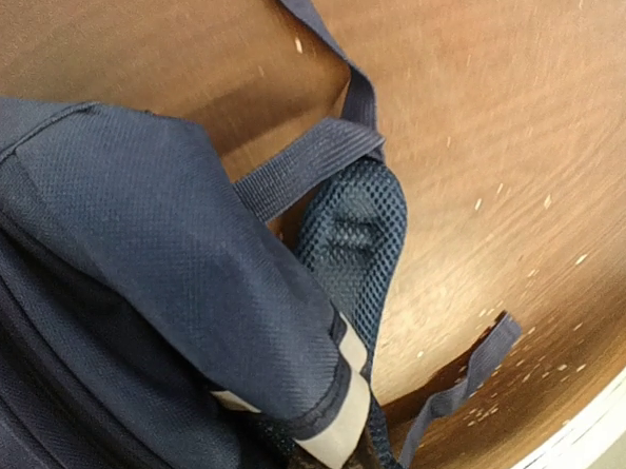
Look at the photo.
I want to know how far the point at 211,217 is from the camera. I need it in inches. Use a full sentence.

The point at 211,217 is at a depth of 3.2 inches.

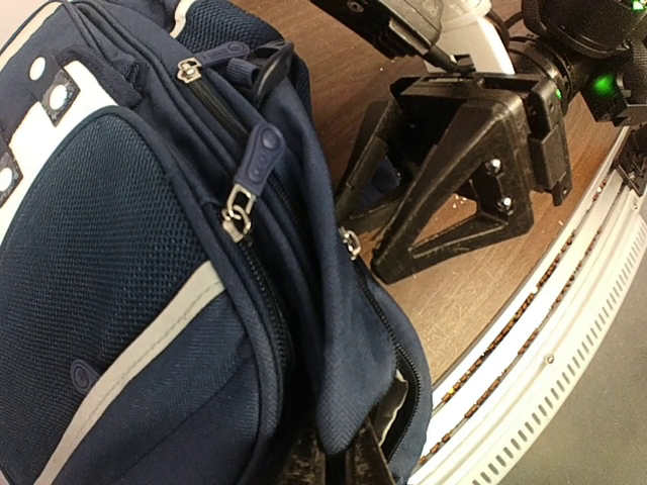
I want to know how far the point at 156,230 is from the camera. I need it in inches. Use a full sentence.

The point at 156,230 is at a depth of 4.3 inches.

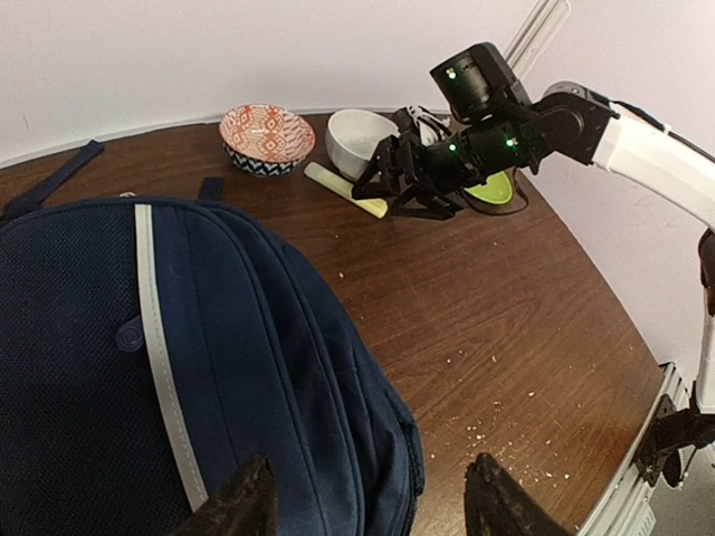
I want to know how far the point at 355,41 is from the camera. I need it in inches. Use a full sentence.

The point at 355,41 is at a depth of 20.1 inches.

